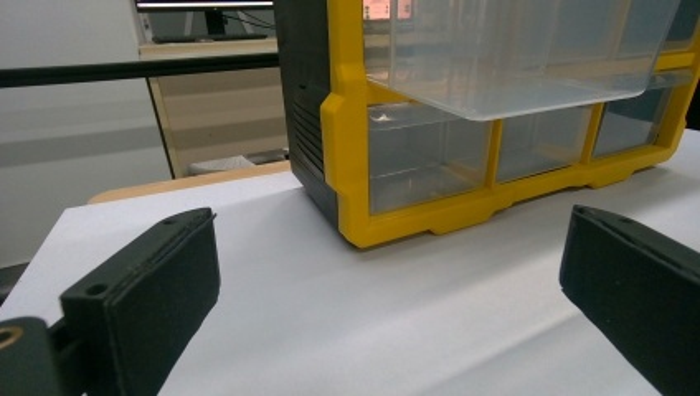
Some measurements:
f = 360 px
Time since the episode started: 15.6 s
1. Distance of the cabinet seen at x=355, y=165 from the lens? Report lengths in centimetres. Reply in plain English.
The cabinet seen at x=355, y=165 has a depth from the camera of 23cm.
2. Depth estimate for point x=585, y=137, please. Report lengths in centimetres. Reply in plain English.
Relative to the camera, point x=585, y=137 sits at a depth of 33cm.
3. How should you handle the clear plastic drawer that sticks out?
Push or pull it gently and straight along its slot so that it doesn't tilt or tip the unit.
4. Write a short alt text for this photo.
A yellow and black storage unit with clear drawers stands on a white surface, seen between two dark gripper fingers.
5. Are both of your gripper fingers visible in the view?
Yes, one dark finger is visible on each side.
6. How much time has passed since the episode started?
15.6 seconds
